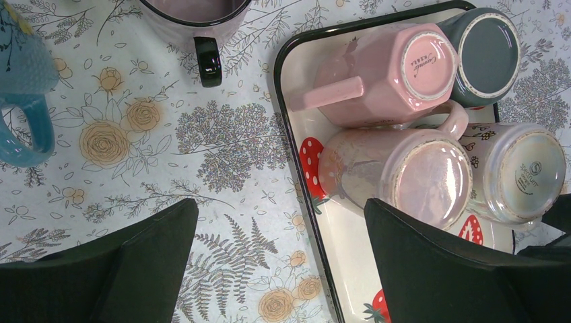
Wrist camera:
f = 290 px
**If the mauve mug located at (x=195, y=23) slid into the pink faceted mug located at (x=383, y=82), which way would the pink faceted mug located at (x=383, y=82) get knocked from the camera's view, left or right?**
right

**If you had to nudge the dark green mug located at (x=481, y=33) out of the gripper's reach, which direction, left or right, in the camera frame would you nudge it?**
right

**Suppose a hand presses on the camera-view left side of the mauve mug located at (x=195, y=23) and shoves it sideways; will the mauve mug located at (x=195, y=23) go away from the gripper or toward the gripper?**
toward the gripper

